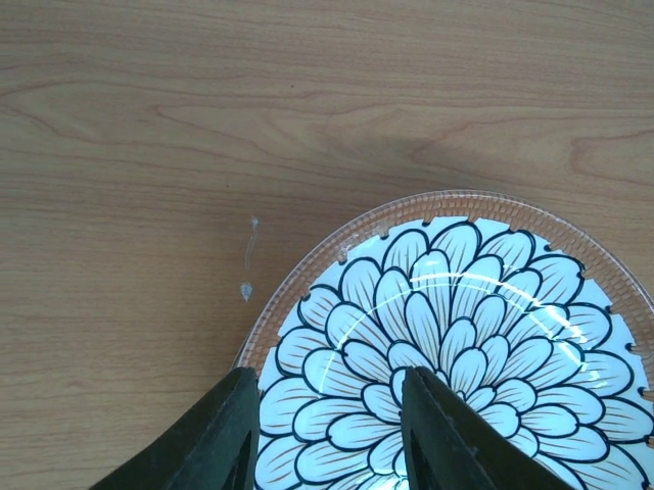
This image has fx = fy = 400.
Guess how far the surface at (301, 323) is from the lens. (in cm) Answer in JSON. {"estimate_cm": 16.3}
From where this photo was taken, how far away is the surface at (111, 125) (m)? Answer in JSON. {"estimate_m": 0.192}
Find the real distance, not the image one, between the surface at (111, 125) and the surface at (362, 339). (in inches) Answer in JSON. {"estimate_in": 6.2}
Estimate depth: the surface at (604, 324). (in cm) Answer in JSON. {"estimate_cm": 19.0}
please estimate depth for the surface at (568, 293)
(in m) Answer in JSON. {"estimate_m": 0.192}
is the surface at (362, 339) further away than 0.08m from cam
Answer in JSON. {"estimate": true}
